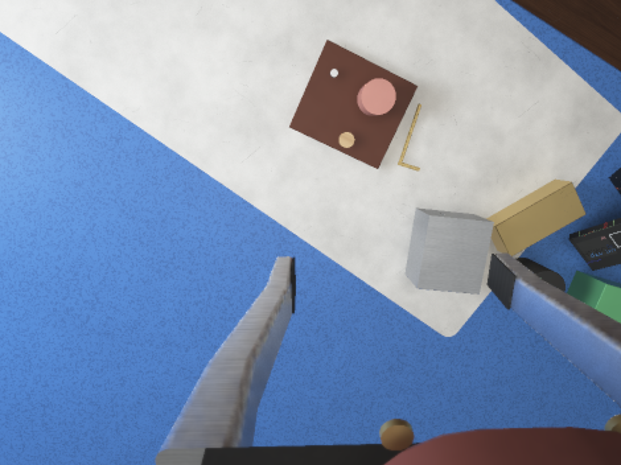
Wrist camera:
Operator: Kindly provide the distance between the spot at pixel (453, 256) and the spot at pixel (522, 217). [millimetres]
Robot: 86
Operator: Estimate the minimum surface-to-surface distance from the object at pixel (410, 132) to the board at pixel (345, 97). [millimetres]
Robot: 10
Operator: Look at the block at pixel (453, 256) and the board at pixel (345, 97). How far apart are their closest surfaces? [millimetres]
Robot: 61
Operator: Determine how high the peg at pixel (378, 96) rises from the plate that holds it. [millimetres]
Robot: 26
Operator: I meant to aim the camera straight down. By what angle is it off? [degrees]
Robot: 12
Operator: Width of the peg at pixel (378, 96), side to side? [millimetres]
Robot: 33
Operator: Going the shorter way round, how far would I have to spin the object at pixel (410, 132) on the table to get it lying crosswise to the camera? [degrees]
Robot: 73
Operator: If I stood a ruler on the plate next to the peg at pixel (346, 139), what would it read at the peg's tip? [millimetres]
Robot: 7
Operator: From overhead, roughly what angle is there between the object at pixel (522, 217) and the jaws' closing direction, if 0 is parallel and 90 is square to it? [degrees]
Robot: 30
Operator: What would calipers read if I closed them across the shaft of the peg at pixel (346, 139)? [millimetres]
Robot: 15
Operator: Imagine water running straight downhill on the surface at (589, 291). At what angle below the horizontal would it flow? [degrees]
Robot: 90
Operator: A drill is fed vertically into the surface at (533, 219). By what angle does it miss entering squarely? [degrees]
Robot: 0
